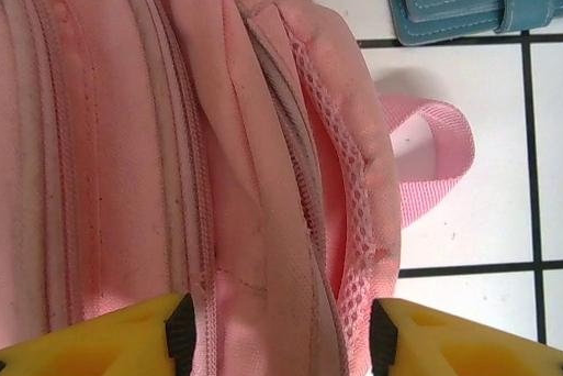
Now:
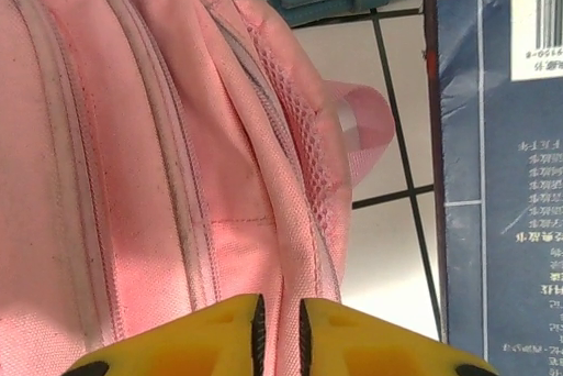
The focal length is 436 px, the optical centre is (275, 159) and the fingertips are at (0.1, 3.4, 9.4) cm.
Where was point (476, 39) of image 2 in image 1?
out of view
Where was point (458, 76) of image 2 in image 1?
out of view
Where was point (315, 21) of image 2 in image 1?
[448, 40]
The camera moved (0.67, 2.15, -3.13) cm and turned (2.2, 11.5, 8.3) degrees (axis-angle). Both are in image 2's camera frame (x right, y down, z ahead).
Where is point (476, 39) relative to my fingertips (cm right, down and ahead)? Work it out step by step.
Match in image 1: out of view, so can't triangulate
Estimated depth ≈ 9.4 cm
Right of the camera = (x - centre x) * depth / focal length = (476 - 275) * 9.4 / 436 = 4.3 cm
Down from the camera = (y - centre y) * depth / focal length = (39 - 159) * 9.4 / 436 = -2.6 cm
Offset = (right, down, depth) - fingertips = (4.3, -2.6, 9.4) - (0.1, 3.4, 9.4) = (4.2, -6.0, 0.0) cm
Between the fingers? no
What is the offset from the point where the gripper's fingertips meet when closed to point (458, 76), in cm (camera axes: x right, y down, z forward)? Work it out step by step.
Match in image 1: out of view, so can't triangulate
Estimated depth ≈ 9.8 cm
Right of the camera = (x - centre x) * depth / focal length = (458 - 275) * 9.8 / 436 = 4.1 cm
Down from the camera = (y - centre y) * depth / focal length = (76 - 159) * 9.8 / 436 = -1.9 cm
Offset = (right, down, depth) - fingertips = (4.1, -1.9, 9.8) - (0.1, 3.4, 9.4) = (4.0, -5.3, 0.4) cm
Between the fingers? no
